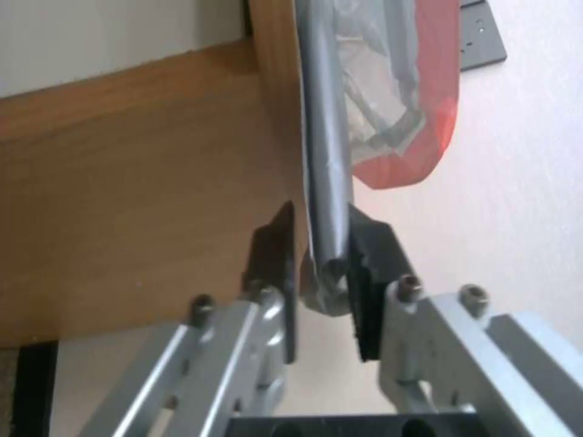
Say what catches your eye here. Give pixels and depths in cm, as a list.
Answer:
- table [152, 182]: 13.5 cm
- bag [327, 182]: 11.4 cm

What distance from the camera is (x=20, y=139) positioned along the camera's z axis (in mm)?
108

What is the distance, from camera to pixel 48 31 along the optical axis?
110 millimetres

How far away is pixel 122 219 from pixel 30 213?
0.143 feet

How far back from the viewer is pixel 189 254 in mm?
214

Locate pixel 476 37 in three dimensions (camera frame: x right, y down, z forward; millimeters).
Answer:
(290, -215, 460)

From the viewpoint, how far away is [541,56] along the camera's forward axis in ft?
1.451

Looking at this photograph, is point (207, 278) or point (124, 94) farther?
point (207, 278)

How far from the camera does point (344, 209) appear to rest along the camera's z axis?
0.115 metres

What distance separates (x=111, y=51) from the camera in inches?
4.20

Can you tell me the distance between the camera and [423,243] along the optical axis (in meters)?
0.386

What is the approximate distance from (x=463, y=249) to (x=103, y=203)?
396 mm

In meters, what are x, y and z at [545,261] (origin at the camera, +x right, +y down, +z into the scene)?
(0.320, 0.041, 0.368)

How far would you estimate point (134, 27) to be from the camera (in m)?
0.107

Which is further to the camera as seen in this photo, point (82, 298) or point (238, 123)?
point (82, 298)

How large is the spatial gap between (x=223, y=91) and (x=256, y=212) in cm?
7.8

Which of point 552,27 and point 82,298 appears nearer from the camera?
point 82,298
